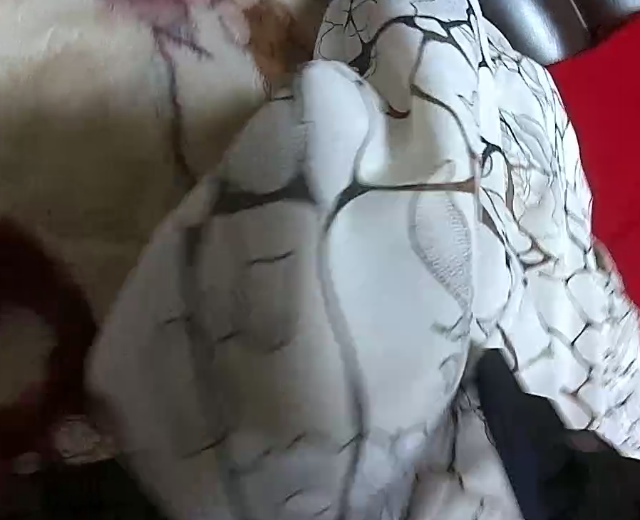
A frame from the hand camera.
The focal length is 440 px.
What is the depth value of the point at (x=184, y=508)? No need to be exact.
Answer: ~7 cm
Is the point at (x=599, y=50) nearer the camera than the point at (x=49, y=379) is?
Answer: no
Is the point at (x=163, y=209) farther from the camera than the point at (x=81, y=342), or is it the other way around?
Answer: the point at (x=163, y=209)
Estimate how far from the lens the point at (x=150, y=283) is. No need to be exact.
Answer: ~8 cm
What's the camera's distance to the point at (x=633, y=174)? No need to be exact.
Answer: ~35 cm
What is the true 3D distance from the point at (x=150, y=283) to the point at (x=184, y=508)? No need to be exact.
Answer: ~4 cm
